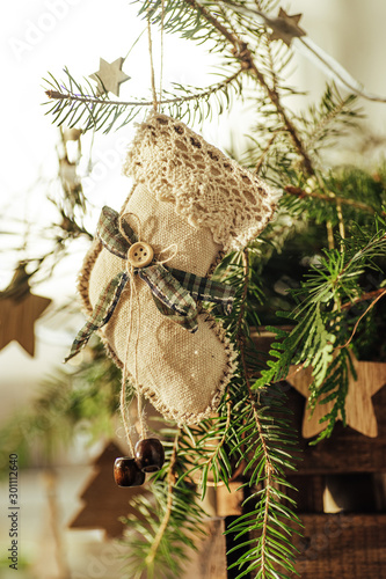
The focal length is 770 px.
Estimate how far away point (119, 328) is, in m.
0.36
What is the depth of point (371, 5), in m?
0.63
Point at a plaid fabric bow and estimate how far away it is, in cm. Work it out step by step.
Pixel: (157, 279)
Edges: (113, 278), (232, 303)
Apparent size = √((232 − 113)² + (303 − 278)²) = 122 px
Actual size ≈ 5.5 cm
Depth = focal length × actual size ÷ apparent size = 770 × 5.5 ÷ 122 = 34.7 cm
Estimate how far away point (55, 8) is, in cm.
47.7
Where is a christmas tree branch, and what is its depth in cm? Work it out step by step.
Pixel: (254, 413)
Edges: (242, 251), (263, 578)
Apparent size = √((263 − 242)² + (578 − 251)²) = 328 px
Actual size ≈ 14.8 cm
Depth = focal length × actual size ÷ apparent size = 770 × 14.8 ÷ 328 = 34.7 cm
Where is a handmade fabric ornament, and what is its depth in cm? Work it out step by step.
Pixel: (172, 268)
Edges: (158, 409), (186, 126)
Apparent size = √((186 − 158)² + (409 − 126)²) = 284 px
Actual size ≈ 13.1 cm
Depth = focal length × actual size ÷ apparent size = 770 × 13.1 ÷ 284 = 35.5 cm
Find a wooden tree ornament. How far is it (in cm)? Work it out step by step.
Pixel: (106, 498)
Edges: (101, 528), (114, 444)
Apparent size = √((114 − 101)² + (528 − 444)²) = 85 px
Actual size ≈ 6.3 cm
Depth = focal length × actual size ÷ apparent size = 770 × 6.3 ÷ 85 = 57.1 cm
